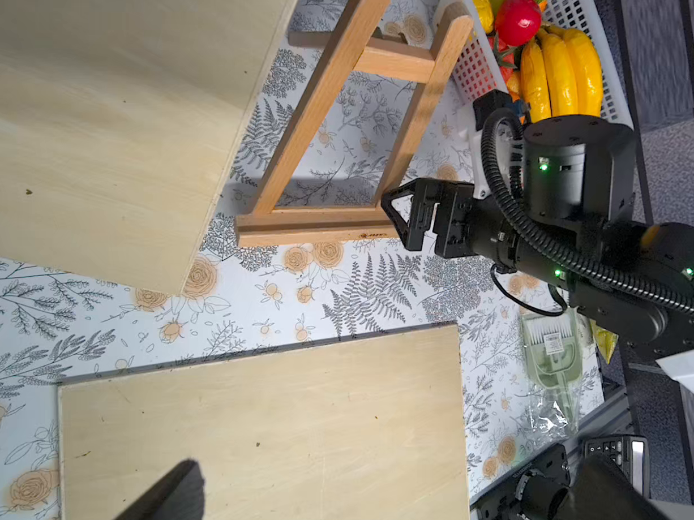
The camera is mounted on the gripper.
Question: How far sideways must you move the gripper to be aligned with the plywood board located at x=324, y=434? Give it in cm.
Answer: left by 7.0 cm

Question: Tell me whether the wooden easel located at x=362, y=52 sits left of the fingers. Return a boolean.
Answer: true

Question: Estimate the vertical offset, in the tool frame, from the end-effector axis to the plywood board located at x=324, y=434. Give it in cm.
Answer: down by 28.4 cm

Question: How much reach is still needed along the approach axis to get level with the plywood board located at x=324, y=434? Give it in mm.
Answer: approx. 248 mm

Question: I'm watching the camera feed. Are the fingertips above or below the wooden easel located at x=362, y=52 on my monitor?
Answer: below

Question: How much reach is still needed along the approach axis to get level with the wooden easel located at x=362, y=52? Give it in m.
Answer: approx. 0.232 m

